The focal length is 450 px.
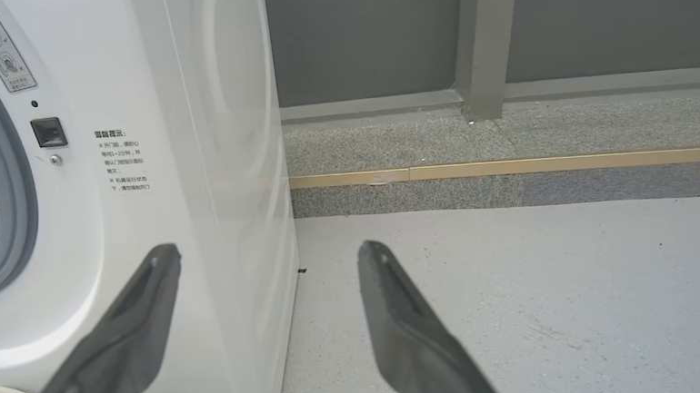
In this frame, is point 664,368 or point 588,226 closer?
point 664,368

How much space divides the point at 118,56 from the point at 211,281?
0.192m

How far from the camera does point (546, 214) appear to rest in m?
1.037

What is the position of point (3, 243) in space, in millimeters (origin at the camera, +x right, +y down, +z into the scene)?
(-306, 43, 351)

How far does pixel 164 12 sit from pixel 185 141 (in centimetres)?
9.1

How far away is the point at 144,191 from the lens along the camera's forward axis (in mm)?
306

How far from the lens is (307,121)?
1.263 meters

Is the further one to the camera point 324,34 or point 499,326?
point 324,34

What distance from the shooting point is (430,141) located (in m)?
1.130

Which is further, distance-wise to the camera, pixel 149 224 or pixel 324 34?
pixel 324 34

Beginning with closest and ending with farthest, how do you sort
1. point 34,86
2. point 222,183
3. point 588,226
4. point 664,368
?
point 34,86, point 222,183, point 664,368, point 588,226

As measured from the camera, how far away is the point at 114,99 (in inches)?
10.68

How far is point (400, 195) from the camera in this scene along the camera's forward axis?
105.5cm

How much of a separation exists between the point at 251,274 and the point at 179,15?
11.11 inches

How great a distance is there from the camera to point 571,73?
1239 mm

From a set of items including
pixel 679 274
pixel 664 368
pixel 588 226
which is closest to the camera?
pixel 664 368

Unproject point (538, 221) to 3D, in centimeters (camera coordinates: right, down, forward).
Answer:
(38.5, 5.2, 101.4)

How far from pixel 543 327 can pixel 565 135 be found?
51.6cm

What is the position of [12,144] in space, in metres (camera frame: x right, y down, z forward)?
(-0.259, -0.040, 0.306)

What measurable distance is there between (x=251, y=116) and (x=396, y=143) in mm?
652

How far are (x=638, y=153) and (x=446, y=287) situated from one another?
1.688ft

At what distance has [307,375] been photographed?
681 mm

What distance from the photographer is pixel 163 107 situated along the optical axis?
0.933ft
